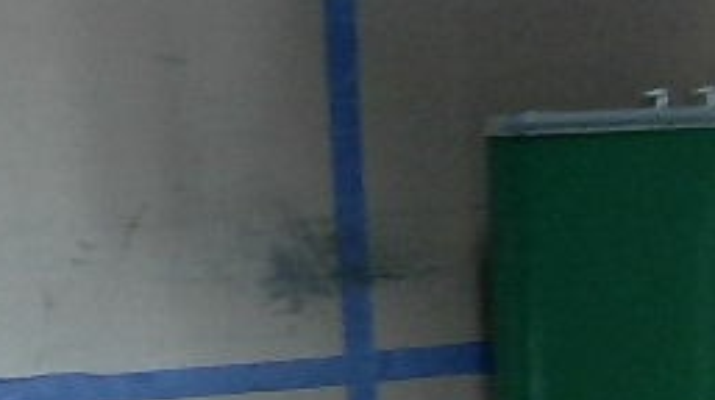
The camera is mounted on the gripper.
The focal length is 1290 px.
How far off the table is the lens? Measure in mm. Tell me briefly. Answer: The lens's height over the table is 394 mm.
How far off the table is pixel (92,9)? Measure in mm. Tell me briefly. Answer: Measured up from the table, pixel (92,9) is at 0 mm.
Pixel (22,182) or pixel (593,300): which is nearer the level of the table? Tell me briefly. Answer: The one that's lower is pixel (22,182).
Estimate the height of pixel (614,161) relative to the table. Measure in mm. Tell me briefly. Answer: Measured up from the table, pixel (614,161) is at 57 mm.
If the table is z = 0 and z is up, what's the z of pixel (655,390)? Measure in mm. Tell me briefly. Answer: Pixel (655,390) is 60 mm above the table.
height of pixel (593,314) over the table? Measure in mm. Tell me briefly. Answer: Measured up from the table, pixel (593,314) is at 57 mm.
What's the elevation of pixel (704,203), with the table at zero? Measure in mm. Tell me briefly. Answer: Pixel (704,203) is 64 mm above the table.
